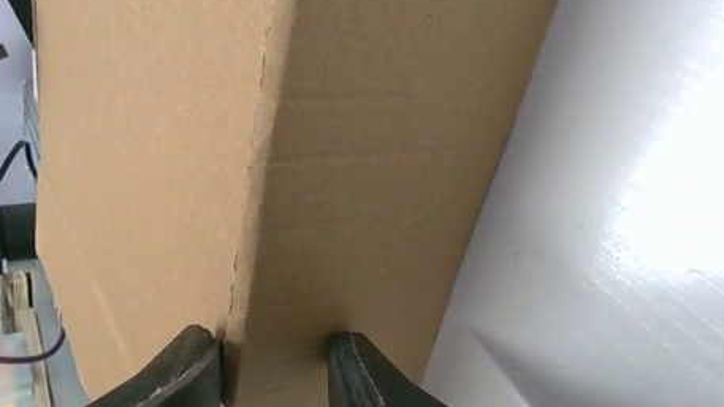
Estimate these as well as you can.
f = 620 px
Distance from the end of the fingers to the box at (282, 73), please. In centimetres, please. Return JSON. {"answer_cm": 6.7}
